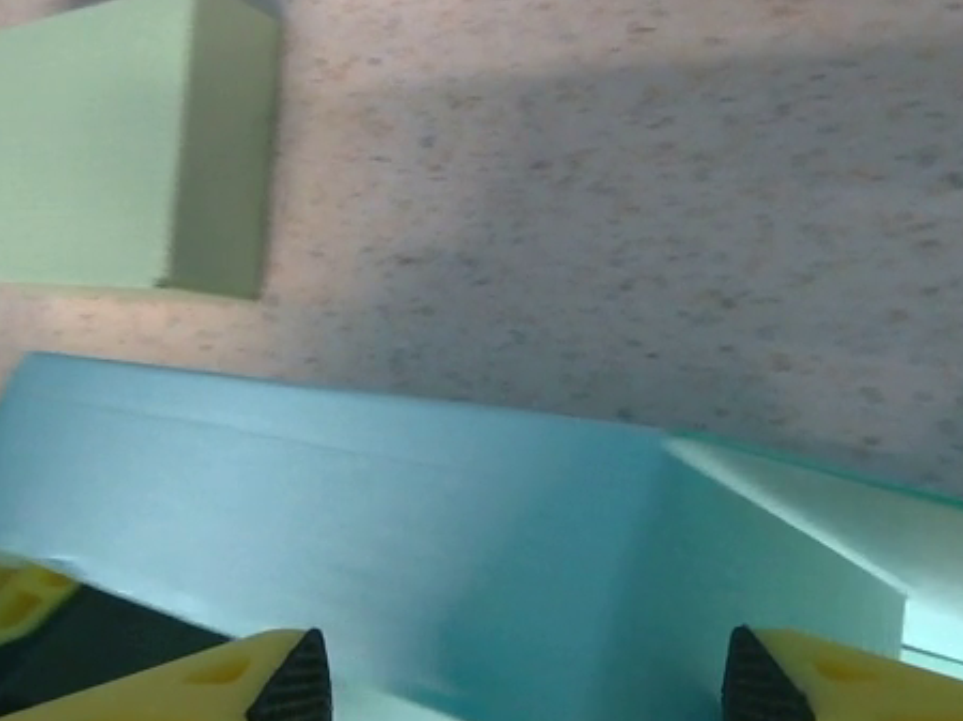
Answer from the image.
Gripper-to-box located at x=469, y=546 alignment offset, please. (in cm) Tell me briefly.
It needs 0.7cm to the left and 0.4cm up.

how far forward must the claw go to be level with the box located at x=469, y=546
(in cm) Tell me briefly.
Still 1.6cm.

